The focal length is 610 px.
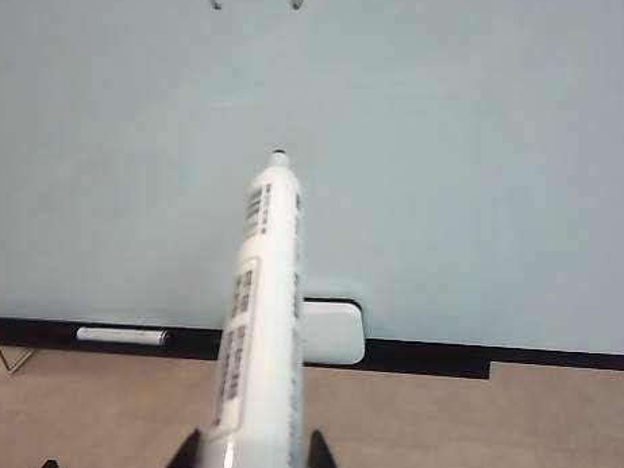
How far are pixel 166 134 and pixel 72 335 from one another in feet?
0.930

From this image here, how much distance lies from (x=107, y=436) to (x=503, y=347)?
4.096ft

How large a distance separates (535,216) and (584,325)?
112 millimetres

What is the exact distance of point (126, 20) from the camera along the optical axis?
0.501 metres

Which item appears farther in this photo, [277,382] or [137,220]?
[137,220]

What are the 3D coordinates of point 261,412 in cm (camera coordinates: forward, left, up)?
(9.4, 0.8, -2.7)

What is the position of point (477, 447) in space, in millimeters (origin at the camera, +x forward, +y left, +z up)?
(1326, -350, -451)

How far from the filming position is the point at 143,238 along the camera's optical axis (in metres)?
0.613

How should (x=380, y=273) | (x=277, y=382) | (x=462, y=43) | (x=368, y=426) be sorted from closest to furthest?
(x=277, y=382)
(x=462, y=43)
(x=380, y=273)
(x=368, y=426)

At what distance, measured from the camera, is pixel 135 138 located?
1.825 feet

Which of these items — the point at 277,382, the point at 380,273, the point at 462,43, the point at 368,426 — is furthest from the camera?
the point at 368,426

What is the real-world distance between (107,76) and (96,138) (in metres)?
0.064

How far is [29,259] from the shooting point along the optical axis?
673mm

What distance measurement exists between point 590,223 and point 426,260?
135 millimetres

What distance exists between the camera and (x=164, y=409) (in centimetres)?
158.6

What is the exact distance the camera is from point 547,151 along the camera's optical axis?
46.0 centimetres

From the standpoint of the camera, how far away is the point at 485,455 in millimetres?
1305

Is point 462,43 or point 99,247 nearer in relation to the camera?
point 462,43

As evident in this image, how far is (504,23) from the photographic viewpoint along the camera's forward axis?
422mm

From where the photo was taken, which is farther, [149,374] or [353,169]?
[149,374]

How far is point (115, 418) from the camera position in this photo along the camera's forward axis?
1585 millimetres

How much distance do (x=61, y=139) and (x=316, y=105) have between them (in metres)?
0.256

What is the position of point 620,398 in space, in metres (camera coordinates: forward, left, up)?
(1.374, -0.680, -0.362)
